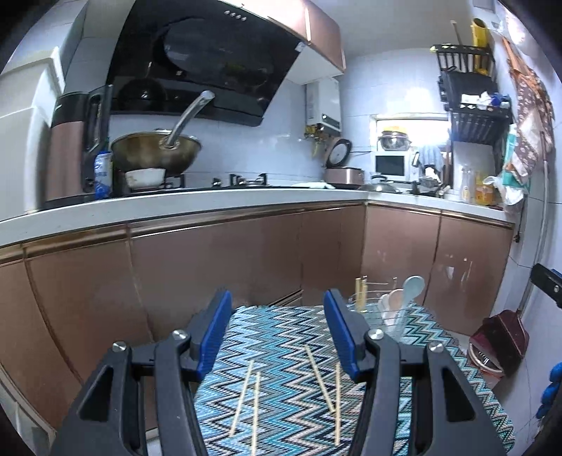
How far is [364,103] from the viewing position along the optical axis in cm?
153.3

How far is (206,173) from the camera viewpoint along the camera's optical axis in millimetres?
1056

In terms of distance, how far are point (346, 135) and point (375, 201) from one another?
903 mm

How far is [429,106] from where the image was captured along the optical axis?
1.165 m

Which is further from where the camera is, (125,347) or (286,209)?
(286,209)

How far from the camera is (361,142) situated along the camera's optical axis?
64.75 inches

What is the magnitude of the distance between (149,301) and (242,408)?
1.000 feet

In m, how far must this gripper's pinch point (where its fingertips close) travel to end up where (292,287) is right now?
0.677

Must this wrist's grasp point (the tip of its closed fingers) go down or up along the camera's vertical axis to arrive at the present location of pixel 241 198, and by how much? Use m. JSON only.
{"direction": "up", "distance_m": 0.133}

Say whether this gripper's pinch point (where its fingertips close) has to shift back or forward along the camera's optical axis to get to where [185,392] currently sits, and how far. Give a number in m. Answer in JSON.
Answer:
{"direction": "back", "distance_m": 0.077}

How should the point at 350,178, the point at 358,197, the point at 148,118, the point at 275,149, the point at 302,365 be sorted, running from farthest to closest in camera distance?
the point at 350,178 > the point at 275,149 > the point at 358,197 > the point at 148,118 > the point at 302,365

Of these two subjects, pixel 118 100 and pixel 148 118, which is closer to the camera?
pixel 118 100

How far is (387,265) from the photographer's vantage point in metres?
1.137

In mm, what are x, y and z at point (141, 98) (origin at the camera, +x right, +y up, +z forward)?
(-594, 598, 651)

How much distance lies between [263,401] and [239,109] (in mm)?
1214

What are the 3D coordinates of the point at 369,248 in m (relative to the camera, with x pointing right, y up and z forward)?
(0.545, -0.075, 1.208)

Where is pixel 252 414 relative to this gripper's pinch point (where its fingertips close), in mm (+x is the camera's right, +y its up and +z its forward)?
(-44, -265, 139)

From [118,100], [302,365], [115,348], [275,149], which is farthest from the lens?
[275,149]

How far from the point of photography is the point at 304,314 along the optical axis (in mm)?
580

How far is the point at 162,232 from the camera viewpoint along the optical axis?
1.364 feet

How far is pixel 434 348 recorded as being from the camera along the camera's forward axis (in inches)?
2.55

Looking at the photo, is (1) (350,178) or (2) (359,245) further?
(1) (350,178)

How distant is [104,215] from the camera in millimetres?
312

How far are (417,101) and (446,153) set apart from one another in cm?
51.2

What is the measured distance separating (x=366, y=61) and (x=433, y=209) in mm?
1564

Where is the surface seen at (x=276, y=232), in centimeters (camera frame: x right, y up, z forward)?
(-0.4, 1.1, 67.6)

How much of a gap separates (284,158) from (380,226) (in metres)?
0.787
